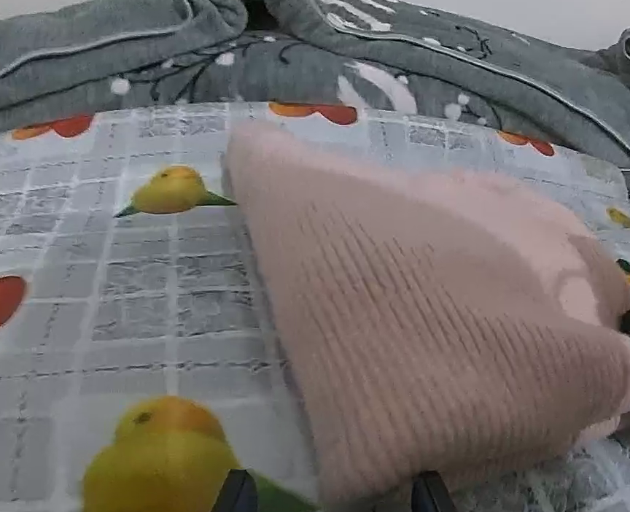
| depth to the crumpled grey quilt seen at (210, 44) | 44.1 centimetres. |
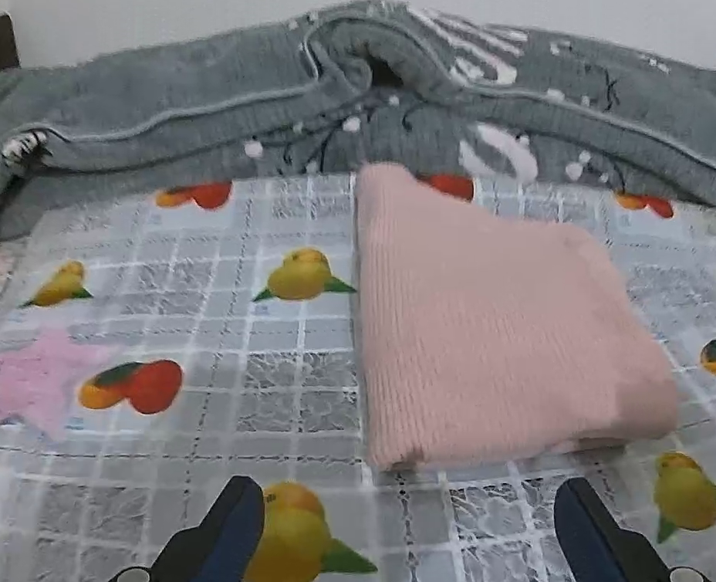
| depth to the folded pink knit garment seen at (494, 326) | 29.7 centimetres. |
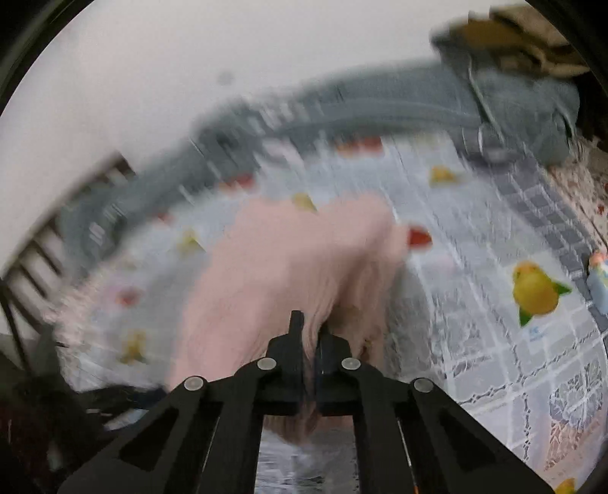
| depth to the point at (391, 324) | 16.4 centimetres. |
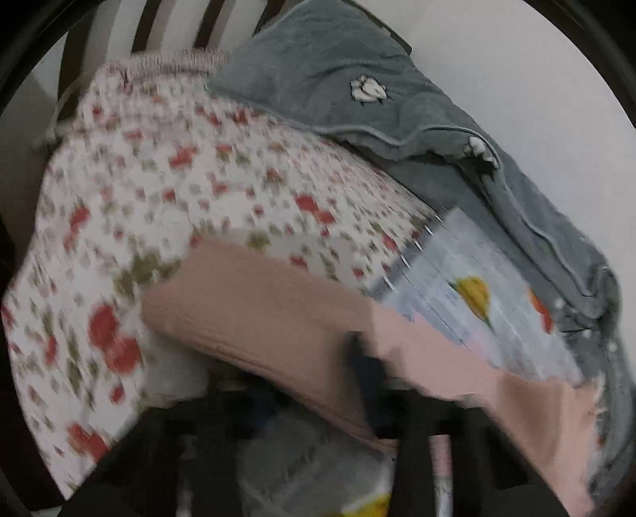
| depth to the floral cover seen at (158, 179) | 14.4 centimetres. |
